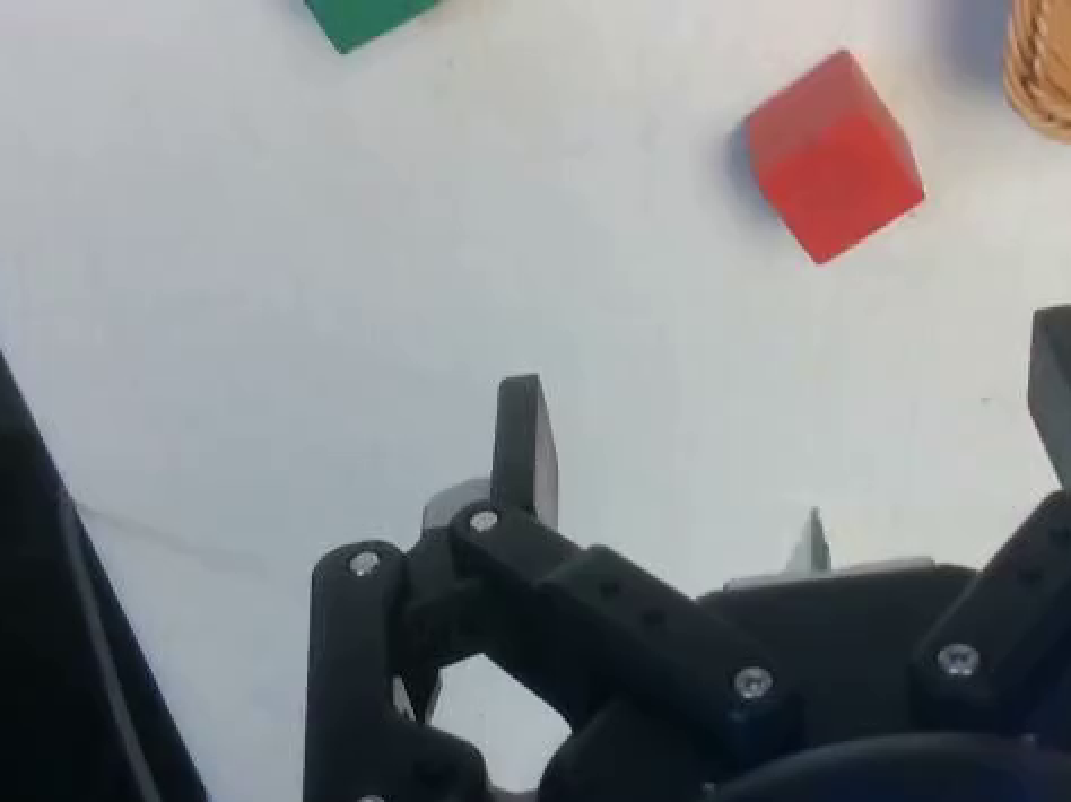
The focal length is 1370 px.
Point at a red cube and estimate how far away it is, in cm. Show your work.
Pixel: (832, 159)
Endpoints: (785, 90), (877, 227)
Size in the image = sqrt((877 - 785)^2 + (227 - 90)^2) = 165 px
Real size ≈ 6.6 cm
Distance from the camera = focal length * real size / size in the image = 1370 * 6.6 / 165 = 54.8 cm
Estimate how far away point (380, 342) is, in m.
0.635
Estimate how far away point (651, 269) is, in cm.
60.8
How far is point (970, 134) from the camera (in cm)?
56.4
